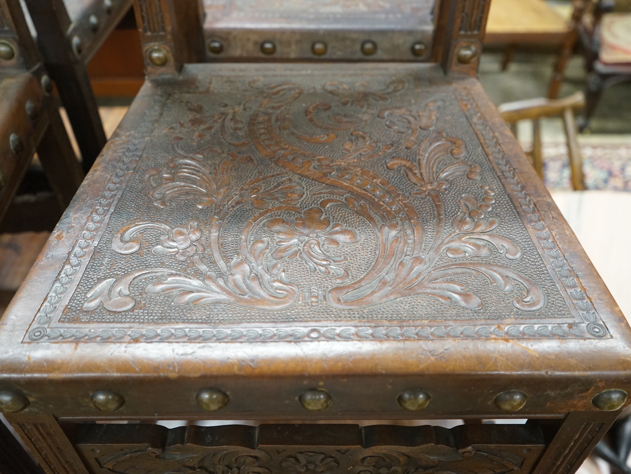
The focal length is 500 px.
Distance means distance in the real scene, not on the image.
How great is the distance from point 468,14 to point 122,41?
144cm

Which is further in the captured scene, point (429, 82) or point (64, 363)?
point (429, 82)

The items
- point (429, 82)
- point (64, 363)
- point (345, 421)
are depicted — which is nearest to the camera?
point (64, 363)

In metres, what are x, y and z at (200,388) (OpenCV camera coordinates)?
(-0.12, 0.15, 0.50)

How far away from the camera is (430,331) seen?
0.51 metres

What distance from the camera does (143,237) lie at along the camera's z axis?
61cm

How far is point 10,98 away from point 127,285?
0.47m

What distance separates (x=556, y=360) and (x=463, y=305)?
0.33 feet

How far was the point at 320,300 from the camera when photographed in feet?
1.79

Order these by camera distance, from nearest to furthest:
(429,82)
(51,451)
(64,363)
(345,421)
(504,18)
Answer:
(64,363)
(51,451)
(345,421)
(429,82)
(504,18)

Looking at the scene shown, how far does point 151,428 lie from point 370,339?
1.04 feet

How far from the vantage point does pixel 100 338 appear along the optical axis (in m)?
0.50

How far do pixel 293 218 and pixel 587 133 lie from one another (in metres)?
2.06

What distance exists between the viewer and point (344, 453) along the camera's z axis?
63cm

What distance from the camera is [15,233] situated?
1269mm

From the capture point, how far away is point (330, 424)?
0.63 m

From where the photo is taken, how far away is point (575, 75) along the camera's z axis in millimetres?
2658

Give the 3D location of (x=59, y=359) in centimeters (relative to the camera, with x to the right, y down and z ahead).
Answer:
(-26, 12, 49)

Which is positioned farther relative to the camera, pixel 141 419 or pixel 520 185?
pixel 520 185

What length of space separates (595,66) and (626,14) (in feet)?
1.60

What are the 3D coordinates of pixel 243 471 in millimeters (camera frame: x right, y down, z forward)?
(-96, 313, 660)

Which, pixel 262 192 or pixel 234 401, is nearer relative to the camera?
pixel 234 401

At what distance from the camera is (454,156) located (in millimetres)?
742
